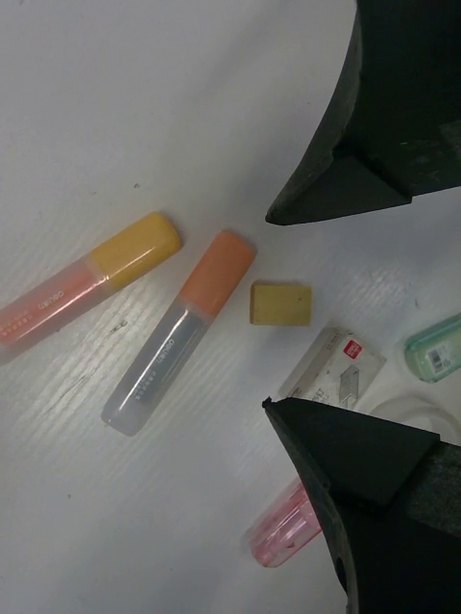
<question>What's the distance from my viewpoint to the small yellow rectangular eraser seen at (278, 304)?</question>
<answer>20.3 cm</answer>
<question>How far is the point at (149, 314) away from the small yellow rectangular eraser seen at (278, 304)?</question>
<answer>7.0 cm</answer>
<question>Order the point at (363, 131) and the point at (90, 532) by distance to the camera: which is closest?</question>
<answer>The point at (363, 131)</answer>
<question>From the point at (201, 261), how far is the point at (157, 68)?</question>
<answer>10.9 cm</answer>
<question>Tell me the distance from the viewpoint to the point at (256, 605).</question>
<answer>21.7 cm</answer>
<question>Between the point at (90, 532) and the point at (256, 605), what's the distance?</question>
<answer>10.6 cm</answer>
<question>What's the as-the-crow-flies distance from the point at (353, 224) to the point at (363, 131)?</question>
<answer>16.3 cm</answer>
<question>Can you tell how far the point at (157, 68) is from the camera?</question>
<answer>20.3 cm</answer>
